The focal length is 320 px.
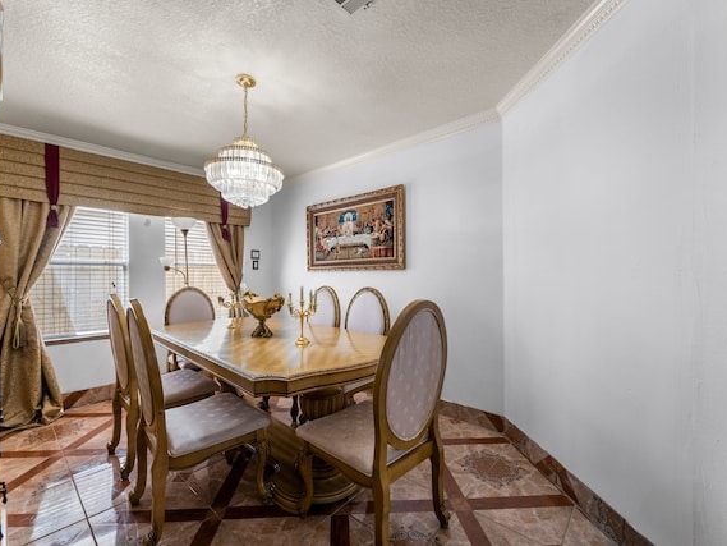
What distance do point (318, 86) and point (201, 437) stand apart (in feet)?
6.99

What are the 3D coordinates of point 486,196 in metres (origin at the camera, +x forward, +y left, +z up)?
(2.53, -0.96, 0.60)

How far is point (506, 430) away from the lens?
7.81 feet

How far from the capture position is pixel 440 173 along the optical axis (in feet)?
9.21

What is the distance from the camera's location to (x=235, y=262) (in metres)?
3.96

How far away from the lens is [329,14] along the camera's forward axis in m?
1.52

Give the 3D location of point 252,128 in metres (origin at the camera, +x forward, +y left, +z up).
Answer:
(2.69, 0.95, 1.23)

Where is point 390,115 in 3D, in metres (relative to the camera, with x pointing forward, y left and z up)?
(2.53, -0.21, 1.24)

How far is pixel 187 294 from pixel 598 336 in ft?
10.4

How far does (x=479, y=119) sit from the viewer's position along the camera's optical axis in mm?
2538

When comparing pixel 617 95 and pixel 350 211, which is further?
pixel 350 211

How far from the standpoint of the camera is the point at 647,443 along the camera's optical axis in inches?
52.1

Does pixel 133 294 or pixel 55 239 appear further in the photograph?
pixel 133 294

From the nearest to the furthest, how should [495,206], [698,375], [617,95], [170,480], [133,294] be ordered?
[698,375], [617,95], [170,480], [495,206], [133,294]

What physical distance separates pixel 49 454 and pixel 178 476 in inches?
39.8

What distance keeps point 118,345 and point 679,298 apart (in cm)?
258

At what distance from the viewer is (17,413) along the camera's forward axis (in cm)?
246

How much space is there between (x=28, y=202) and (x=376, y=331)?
3.10 metres

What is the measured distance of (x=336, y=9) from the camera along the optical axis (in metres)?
1.49

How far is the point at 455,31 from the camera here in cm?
165

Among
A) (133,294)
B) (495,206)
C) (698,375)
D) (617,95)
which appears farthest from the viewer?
(133,294)

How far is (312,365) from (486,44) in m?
1.91

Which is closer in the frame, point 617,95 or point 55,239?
point 617,95
